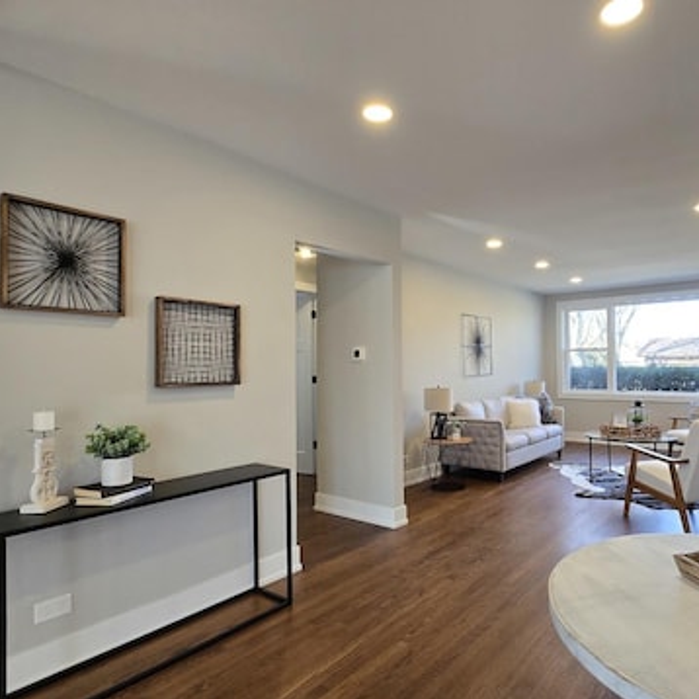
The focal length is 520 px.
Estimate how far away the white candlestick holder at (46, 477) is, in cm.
204.3
